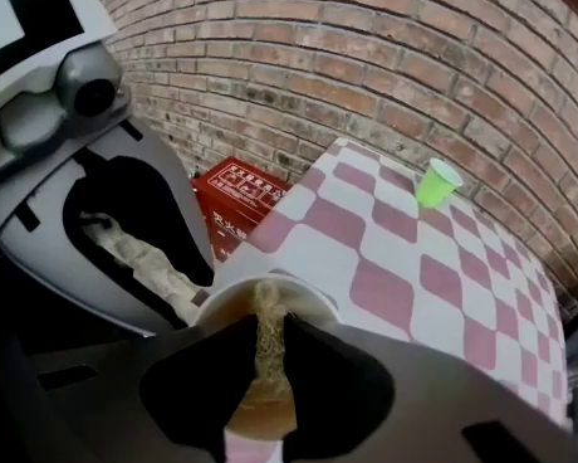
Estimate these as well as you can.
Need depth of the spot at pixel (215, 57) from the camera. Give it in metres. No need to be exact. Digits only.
0.44
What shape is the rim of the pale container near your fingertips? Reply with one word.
Round
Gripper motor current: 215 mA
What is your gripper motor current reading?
215 mA
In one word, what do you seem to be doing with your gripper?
Grasping
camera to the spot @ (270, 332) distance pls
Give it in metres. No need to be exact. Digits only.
0.10
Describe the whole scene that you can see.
My dark gripper fingers are around a pale, yellowish, rough-textured item by a light round container, and another gripper at the left holds something pale. A green cup stands on a surface with a pink and white checkered pattern. Behind it are a red box with white writing and a brick wall.
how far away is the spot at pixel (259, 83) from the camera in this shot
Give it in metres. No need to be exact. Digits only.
0.45
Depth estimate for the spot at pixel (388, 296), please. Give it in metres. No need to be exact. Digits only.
0.22
